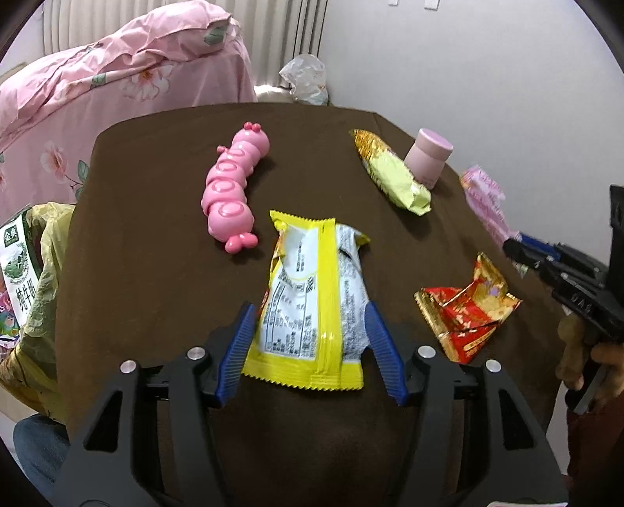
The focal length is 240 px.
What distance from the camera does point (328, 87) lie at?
5.127ft

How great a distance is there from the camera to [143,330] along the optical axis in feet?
0.345

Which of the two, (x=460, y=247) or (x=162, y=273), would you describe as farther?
(x=460, y=247)

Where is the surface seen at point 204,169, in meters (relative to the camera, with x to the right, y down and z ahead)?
(-0.102, -0.079, 0.202)

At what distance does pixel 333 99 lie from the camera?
153.4cm

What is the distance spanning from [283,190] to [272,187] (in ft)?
0.034

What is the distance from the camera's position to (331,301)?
0.123 meters

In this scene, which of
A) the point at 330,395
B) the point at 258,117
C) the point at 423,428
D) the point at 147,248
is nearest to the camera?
the point at 423,428

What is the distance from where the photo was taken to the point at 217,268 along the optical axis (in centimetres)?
14.3

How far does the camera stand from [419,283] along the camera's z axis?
17.4cm

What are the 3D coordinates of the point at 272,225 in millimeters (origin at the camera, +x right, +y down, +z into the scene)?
(-29, -21, 177)

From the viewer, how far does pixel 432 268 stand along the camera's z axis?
188mm

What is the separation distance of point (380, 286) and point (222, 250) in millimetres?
111

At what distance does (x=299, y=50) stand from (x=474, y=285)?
89.99 inches

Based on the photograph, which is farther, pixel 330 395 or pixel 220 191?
pixel 220 191

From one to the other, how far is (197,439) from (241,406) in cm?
6.4

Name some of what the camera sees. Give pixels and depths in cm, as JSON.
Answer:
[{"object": "pink plastic caterpillar toy", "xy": [233, 194], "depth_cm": 15.6}, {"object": "brown cloth-covered table", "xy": [155, 234], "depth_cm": 14.6}, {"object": "pink lidded jar", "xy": [427, 161], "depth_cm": 25.3}]

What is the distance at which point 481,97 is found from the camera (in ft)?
1.717
